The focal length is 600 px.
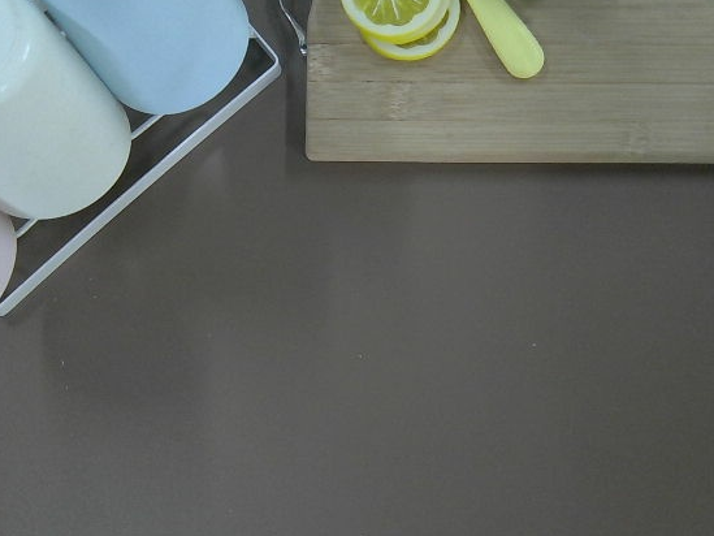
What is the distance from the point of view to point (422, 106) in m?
0.348

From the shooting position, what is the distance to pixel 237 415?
353mm

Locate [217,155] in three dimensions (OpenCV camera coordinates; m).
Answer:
(-0.084, -0.068, 0.363)

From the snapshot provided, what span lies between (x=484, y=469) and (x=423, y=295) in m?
0.105

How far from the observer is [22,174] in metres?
0.243

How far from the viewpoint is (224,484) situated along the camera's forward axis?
35.0 centimetres

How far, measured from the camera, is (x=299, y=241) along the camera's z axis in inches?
14.14

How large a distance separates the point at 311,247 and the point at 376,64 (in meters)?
0.112

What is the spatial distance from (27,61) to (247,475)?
0.245m

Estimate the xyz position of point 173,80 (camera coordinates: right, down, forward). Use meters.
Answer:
(-0.079, -0.081, 0.259)

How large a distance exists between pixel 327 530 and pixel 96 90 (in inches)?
10.33

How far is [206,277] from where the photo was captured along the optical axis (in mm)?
358

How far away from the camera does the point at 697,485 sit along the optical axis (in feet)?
1.142

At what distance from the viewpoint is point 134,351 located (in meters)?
0.356

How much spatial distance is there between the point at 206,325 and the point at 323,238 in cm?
8.7

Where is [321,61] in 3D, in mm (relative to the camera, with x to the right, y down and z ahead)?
(-20, -119, 349)

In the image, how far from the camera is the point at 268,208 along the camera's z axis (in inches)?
14.20

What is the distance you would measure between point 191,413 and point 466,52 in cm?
26.3
